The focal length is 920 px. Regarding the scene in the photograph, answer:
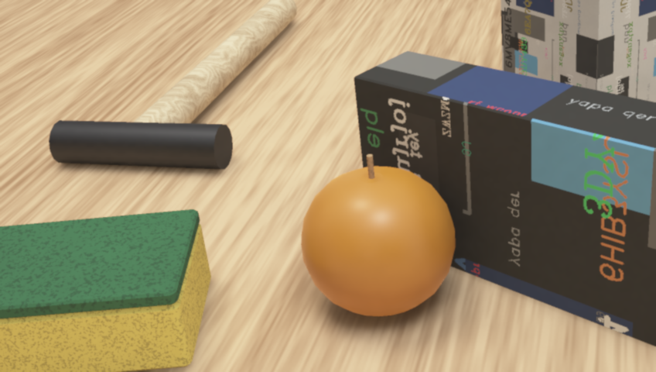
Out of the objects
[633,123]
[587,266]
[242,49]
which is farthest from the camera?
[242,49]

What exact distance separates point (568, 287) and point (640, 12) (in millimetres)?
164

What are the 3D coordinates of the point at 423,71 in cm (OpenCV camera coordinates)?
(4.3, -5.1, 41.3)

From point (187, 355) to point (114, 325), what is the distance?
32mm

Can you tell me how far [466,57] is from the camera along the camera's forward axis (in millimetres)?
662

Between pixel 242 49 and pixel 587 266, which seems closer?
pixel 587 266

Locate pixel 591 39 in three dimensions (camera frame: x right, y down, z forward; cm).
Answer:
(13.1, -7.3, 45.6)

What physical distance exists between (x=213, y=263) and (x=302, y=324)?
0.073m

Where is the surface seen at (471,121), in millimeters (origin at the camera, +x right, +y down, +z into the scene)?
(59, -27, 379)

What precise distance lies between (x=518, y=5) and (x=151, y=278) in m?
0.253

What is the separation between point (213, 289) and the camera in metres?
0.430

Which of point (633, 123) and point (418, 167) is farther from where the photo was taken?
point (418, 167)

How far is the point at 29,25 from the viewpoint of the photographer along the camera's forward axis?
861 millimetres

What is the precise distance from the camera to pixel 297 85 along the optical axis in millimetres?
650

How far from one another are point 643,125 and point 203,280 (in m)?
0.201

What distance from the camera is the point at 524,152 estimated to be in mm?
365

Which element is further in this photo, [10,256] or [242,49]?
[242,49]

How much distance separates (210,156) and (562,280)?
0.229 m

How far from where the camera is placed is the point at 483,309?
0.393 meters

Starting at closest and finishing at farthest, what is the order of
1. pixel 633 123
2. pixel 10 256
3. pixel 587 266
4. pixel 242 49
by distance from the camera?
pixel 633 123 < pixel 587 266 < pixel 10 256 < pixel 242 49

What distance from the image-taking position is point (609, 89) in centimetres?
46.9

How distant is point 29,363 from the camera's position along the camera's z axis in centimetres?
37.8

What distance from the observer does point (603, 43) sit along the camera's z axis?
1.491 feet
